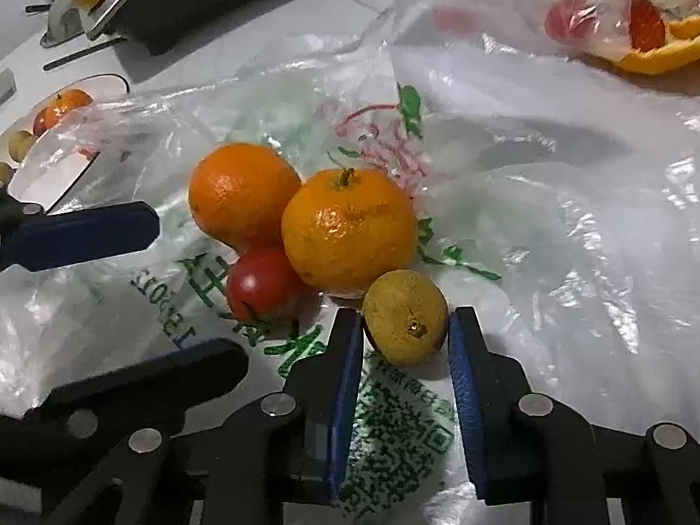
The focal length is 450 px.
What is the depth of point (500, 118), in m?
0.139
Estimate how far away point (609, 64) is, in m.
0.214
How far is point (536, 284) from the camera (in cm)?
13.5
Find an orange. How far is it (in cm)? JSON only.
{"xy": [243, 185], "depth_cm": 14.7}
